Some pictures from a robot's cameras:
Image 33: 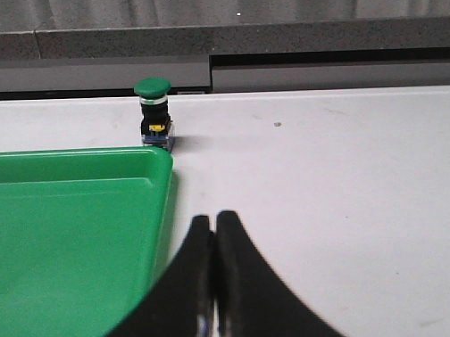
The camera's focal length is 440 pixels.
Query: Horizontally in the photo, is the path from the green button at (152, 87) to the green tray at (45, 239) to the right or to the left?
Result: Left.
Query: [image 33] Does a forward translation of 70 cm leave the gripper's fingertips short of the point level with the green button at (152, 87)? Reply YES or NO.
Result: NO.
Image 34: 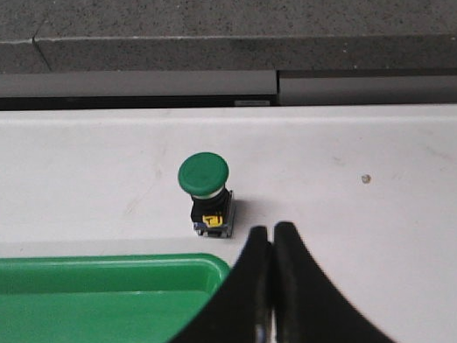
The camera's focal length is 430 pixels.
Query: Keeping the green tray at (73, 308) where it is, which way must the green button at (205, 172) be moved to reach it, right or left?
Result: Left.
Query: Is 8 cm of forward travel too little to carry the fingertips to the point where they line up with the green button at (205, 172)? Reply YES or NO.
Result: YES.
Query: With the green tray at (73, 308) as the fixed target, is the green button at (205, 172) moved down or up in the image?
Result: Down.
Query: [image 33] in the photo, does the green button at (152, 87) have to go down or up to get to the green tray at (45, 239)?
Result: Down.
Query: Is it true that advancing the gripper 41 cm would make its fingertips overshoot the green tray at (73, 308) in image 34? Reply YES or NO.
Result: YES.
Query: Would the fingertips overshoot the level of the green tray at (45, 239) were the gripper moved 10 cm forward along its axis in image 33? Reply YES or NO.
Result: NO.
